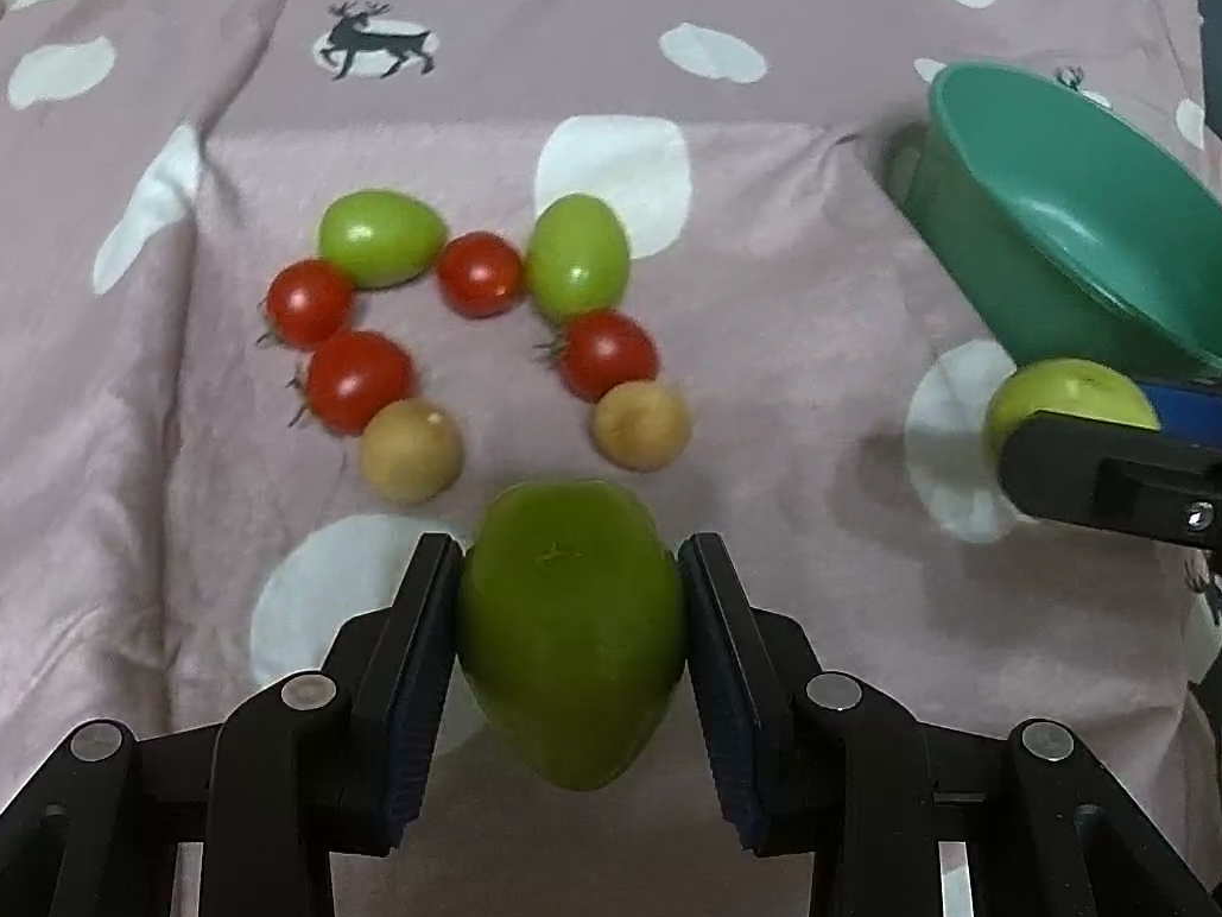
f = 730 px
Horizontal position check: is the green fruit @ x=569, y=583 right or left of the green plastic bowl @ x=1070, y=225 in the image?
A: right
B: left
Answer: B
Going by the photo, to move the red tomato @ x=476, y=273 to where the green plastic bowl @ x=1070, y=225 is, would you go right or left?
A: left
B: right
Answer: B
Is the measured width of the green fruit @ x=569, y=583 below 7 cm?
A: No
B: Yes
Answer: B
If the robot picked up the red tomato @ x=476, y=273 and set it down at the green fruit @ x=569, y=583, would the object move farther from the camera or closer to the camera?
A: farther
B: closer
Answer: B
